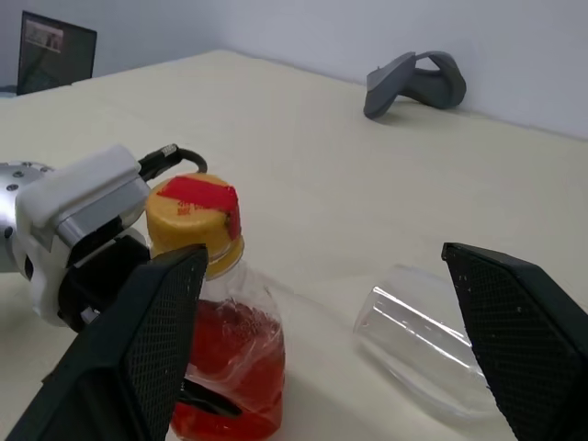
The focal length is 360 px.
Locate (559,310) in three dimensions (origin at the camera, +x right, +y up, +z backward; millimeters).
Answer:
(49, -16, -63)

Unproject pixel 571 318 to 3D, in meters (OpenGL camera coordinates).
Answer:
(0.050, -0.017, -0.062)

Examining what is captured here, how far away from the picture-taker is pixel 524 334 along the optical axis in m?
0.068

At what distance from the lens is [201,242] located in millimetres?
103

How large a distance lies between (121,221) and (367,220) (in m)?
0.264

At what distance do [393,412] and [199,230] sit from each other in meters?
0.189

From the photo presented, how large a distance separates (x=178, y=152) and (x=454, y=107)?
585 mm

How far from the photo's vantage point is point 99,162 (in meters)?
0.137

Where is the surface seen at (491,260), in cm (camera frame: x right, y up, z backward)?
(4.6, -0.9, -8.0)

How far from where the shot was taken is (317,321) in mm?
267

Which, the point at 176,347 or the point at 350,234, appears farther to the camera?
the point at 350,234

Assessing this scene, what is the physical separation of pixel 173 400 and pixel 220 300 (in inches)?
2.00

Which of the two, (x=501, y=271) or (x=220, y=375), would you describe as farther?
(x=220, y=375)

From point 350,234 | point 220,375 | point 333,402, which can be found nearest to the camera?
point 220,375

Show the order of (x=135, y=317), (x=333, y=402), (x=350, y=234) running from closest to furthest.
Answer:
1. (x=135, y=317)
2. (x=333, y=402)
3. (x=350, y=234)

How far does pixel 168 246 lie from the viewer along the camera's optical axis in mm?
102

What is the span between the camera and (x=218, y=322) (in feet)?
0.412

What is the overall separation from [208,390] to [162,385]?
0.258ft

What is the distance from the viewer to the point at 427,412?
22.0 cm

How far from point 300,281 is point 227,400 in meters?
0.158

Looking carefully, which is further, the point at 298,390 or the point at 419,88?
the point at 419,88

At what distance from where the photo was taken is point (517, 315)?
70 mm

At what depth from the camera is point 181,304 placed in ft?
0.270
